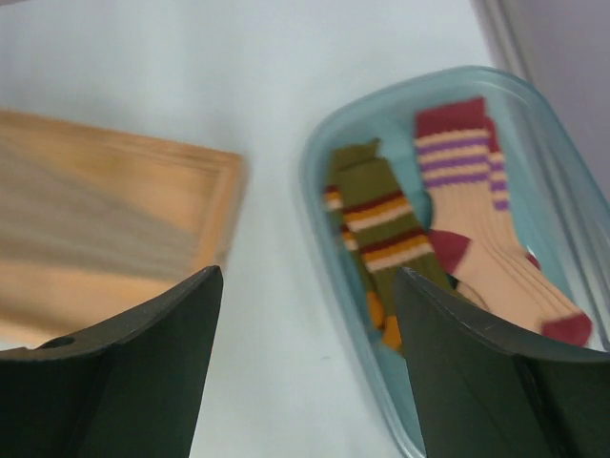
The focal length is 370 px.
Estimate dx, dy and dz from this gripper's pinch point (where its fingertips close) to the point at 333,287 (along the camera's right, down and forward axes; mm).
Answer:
(27, 43, 254)

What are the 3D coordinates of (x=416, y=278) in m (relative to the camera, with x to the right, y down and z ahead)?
(0.036, 0.016, 0.125)

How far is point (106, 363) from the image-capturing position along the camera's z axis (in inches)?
2.58

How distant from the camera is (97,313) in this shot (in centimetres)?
40.5

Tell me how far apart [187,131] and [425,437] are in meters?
0.430

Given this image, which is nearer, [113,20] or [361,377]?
[361,377]

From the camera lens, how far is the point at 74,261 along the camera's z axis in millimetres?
418

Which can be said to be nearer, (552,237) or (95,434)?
(95,434)

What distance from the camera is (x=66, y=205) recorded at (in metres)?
0.433

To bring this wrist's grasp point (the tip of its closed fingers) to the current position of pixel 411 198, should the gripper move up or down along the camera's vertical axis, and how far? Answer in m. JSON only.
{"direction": "up", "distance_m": 0.053}

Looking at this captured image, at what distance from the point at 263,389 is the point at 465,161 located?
32.2cm

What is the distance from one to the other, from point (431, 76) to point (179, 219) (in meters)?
0.305

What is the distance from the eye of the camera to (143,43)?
19.15 inches

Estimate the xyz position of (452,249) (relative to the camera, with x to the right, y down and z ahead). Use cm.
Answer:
(14.4, 1.8, 37.6)

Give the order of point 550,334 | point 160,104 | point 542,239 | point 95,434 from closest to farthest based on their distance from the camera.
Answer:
point 95,434 → point 550,334 → point 542,239 → point 160,104

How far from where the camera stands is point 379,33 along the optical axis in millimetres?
467

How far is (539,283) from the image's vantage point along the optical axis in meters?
0.365

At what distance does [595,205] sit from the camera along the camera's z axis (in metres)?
0.342

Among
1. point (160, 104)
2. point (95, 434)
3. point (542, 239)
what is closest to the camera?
point (95, 434)

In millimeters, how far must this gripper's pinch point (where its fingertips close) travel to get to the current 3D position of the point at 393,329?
240

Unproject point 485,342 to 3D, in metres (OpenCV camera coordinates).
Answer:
(0.035, 0.022, 0.075)

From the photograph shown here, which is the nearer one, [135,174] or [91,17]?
[135,174]

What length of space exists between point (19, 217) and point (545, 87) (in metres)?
0.652

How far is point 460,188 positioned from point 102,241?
402mm

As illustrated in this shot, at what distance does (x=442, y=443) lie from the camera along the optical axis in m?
0.094

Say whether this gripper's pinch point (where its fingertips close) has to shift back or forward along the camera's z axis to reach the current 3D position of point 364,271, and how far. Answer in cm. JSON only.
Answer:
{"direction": "forward", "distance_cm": 23.7}

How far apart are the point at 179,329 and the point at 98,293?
36.9 cm
